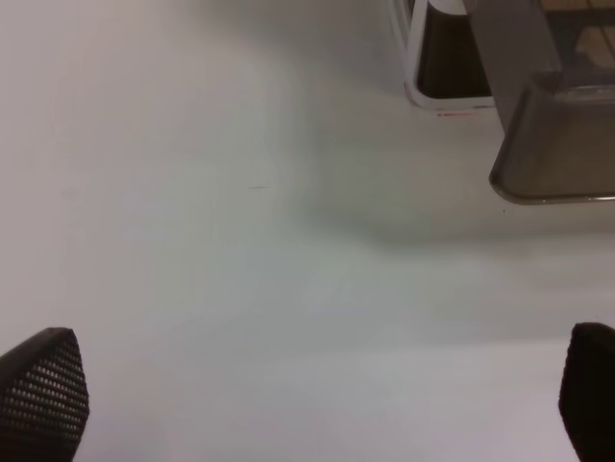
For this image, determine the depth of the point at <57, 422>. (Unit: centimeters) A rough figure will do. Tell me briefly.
The point at <57, 422> is at a depth of 11 centimeters.
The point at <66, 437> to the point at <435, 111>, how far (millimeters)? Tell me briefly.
The point at <66, 437> and the point at <435, 111> are 242 millimeters apart.
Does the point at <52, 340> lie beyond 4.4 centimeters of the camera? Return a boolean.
true
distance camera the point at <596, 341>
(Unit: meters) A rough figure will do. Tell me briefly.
The depth of the point at <596, 341> is 0.11 meters.
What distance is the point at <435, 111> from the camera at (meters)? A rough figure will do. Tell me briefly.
The point at <435, 111> appears at a camera distance of 0.30 meters.
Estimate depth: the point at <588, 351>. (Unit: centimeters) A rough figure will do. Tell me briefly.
Measured from the camera, the point at <588, 351> is 11 centimeters away.
